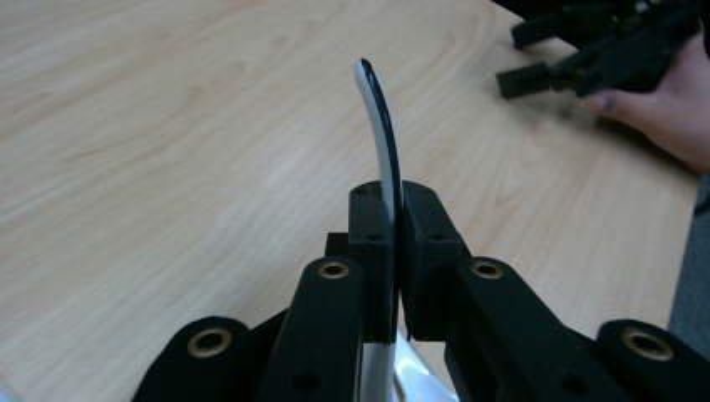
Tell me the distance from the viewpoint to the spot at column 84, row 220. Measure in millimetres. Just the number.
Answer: 202
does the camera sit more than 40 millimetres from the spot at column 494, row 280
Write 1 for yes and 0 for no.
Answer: 1
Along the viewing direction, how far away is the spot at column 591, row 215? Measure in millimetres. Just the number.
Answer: 265
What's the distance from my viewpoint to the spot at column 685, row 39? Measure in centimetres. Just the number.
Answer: 24.5
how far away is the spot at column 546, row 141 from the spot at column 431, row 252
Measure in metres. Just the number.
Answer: 0.270
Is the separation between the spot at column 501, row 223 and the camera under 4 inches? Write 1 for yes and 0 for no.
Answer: 0
